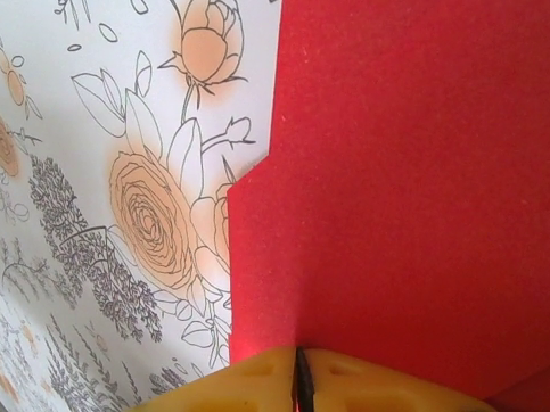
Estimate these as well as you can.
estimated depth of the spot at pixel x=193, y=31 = 0.083 m
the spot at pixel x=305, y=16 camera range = 0.064 m
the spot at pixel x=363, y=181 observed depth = 0.067 m
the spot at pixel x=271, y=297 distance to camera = 0.093 m
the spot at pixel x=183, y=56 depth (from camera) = 0.087 m
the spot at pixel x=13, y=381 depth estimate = 0.398 m
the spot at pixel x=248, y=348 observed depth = 0.106 m
